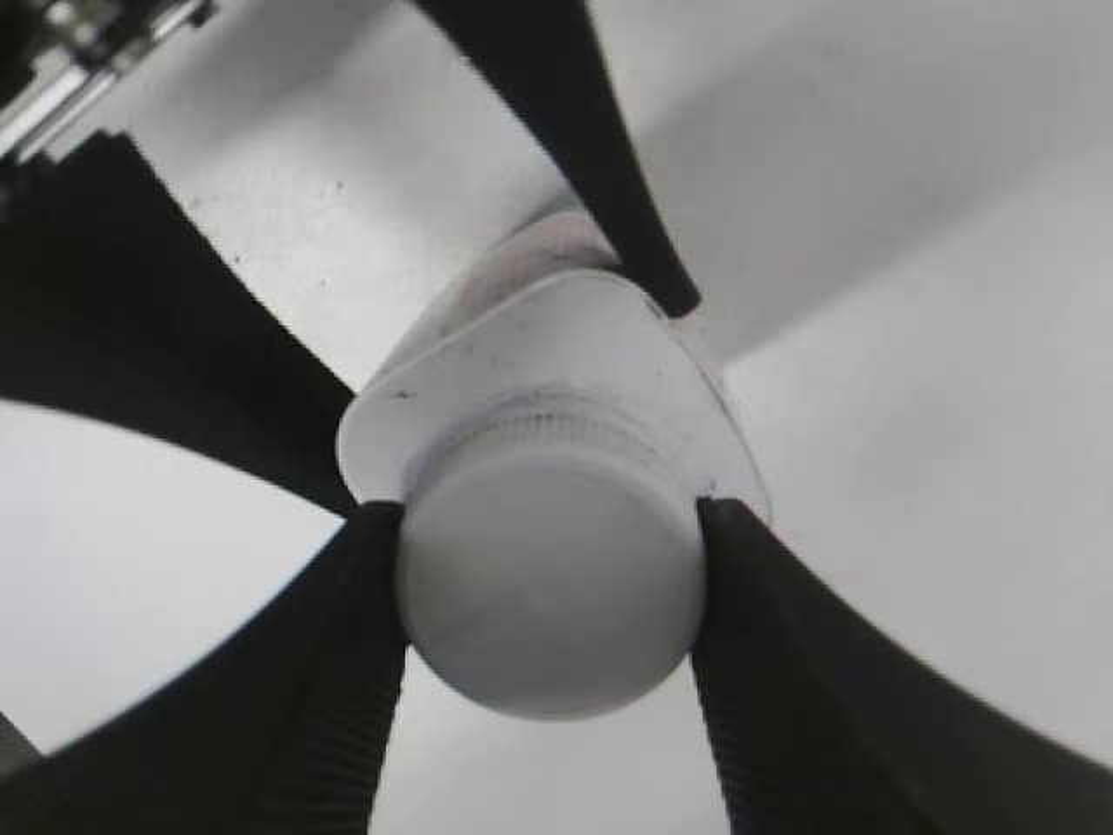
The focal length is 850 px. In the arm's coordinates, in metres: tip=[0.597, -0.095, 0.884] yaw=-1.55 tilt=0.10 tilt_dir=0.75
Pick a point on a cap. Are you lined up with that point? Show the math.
Cap: at (548, 583)
Going straight down, the gripper lands at: (552, 565)
Error right in the picture ~ 0.001 m
Error up in the picture ~ 0.010 m (measured parallel to the ground, though from here the point appears below the landing spot)
Picture right, in the arm's axes = (cos(yaw), sin(yaw)) = (cos(-1.55), sin(-1.55)) = (0.021, -1.000)
Picture up, in the arm's axes = (-sin(yaw), cos(yaw)) = (1.000, 0.021)
Move = error right * picture right + error up * picture up = 0.001 * (0.021, -1.000) + 0.010 * (1.000, 0.021) = (0.010, -0.001) m
Goal = tip + move = (0.597, -0.095) + (0.010, -0.001) = (0.607, -0.096) m
Distance to move = sqrt(0.010**2 + (-0.001)**2) = 0.010 m
Lined up (within 0.02 m)? 0.010 < 0.02, so yes
